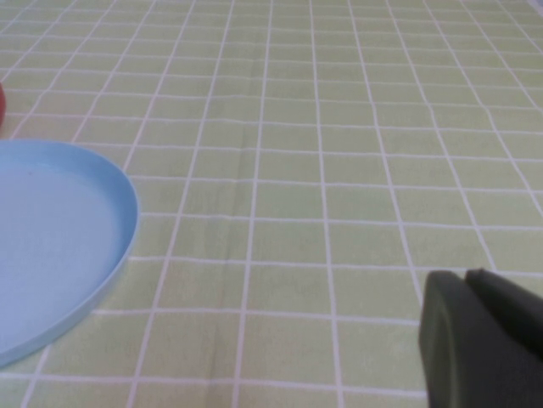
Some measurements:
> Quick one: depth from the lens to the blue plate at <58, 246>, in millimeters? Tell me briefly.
324 millimeters from the camera.
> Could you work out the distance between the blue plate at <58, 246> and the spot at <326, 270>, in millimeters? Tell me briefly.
I get 167 millimeters.
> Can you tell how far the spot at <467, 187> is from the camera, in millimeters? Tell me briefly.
The spot at <467, 187> sits about 382 millimeters away.
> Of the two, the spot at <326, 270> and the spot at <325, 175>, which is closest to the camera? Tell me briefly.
The spot at <326, 270>.
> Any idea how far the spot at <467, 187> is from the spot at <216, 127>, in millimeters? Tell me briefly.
They're about 208 millimeters apart.
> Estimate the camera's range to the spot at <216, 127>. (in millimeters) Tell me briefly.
Roughly 442 millimeters.
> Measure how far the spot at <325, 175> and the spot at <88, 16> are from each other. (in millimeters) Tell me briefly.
411 millimeters or so.
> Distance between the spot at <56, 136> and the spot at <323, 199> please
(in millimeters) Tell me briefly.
Best guess: 227 millimeters.
